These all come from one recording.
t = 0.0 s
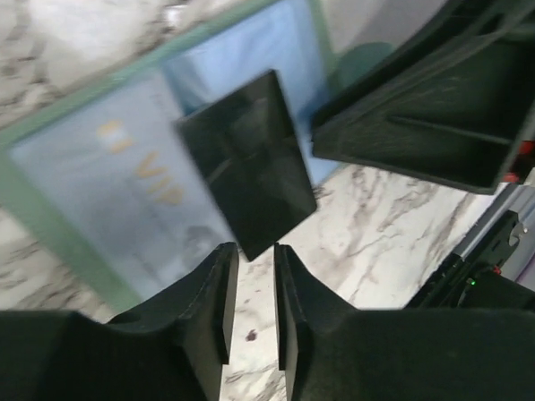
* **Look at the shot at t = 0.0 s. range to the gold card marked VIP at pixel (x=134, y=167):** 15 centimeters
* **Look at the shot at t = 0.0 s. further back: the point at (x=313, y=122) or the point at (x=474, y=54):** the point at (x=313, y=122)
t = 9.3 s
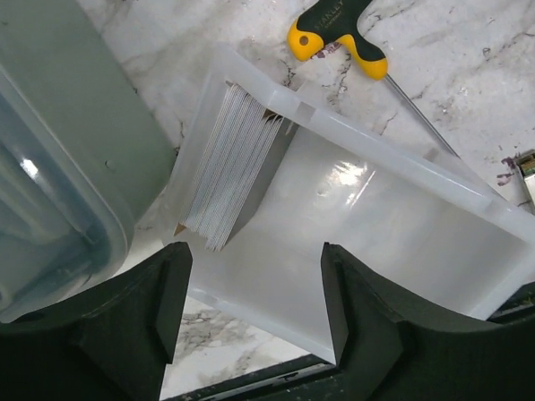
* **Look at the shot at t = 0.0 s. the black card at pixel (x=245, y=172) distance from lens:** 17 centimeters
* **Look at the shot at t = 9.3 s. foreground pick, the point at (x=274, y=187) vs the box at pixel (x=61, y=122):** the box at pixel (x=61, y=122)
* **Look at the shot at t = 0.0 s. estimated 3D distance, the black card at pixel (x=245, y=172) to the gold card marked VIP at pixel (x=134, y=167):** 5 centimeters
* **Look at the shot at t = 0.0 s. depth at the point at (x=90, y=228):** 15 centimeters
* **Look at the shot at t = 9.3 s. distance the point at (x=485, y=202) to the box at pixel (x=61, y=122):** 18 centimeters
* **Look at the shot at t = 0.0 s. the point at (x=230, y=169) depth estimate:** 17 centimeters
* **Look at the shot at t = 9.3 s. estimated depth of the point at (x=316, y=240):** 25 centimeters
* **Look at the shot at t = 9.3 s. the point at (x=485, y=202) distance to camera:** 14 centimeters
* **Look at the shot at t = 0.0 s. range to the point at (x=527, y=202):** 42 centimeters
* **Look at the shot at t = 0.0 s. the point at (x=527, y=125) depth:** 13 centimeters
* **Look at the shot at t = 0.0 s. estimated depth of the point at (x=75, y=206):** 14 centimeters
